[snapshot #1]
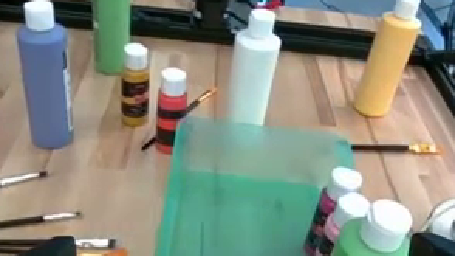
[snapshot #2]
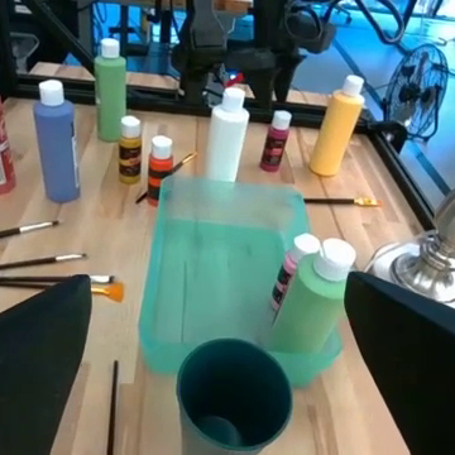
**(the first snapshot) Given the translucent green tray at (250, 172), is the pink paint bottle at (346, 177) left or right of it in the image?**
right

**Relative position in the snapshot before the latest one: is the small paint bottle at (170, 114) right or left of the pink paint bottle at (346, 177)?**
left

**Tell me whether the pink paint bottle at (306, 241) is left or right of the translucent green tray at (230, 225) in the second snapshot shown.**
right

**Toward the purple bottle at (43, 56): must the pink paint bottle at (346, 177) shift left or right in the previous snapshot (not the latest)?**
left

